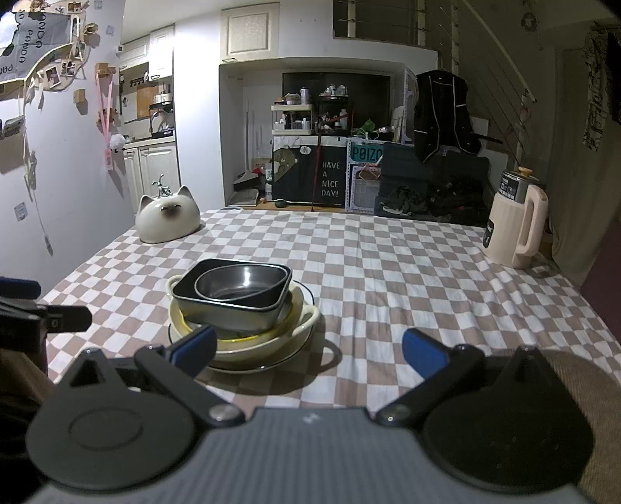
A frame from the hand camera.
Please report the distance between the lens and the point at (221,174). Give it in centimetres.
The point at (221,174) sits about 219 centimetres away.
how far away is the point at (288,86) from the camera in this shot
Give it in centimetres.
Around 208 centimetres.
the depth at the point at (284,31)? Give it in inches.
Close to 62 inches.
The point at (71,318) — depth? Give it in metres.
It's roughly 0.17 metres from the lens.
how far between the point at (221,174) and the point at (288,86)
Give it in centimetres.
Just about 94 centimetres.
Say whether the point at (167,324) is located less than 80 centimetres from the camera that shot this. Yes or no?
Yes.
